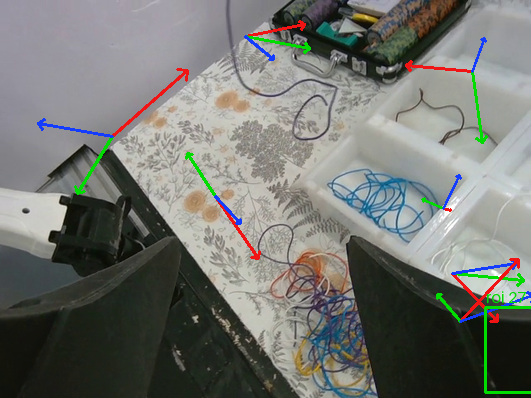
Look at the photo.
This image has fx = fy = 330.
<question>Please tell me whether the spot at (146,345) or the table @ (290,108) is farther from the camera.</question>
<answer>The table @ (290,108).</answer>
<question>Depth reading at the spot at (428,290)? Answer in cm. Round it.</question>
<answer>8 cm.</answer>
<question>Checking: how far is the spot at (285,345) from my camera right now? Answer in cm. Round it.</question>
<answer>38 cm.</answer>
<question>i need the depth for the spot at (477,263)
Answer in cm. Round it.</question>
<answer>36 cm.</answer>
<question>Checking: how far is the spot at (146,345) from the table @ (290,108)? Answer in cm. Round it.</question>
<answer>50 cm.</answer>
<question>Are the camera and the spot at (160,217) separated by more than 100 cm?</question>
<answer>No.</answer>
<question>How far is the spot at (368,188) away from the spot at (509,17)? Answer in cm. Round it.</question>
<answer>29 cm.</answer>
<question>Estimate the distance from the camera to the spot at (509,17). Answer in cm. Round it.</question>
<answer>42 cm.</answer>
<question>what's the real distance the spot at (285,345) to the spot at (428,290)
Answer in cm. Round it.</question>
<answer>32 cm.</answer>
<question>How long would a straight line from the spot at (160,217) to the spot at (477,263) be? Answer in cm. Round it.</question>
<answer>44 cm.</answer>
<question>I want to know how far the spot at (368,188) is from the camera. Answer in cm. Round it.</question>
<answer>44 cm.</answer>
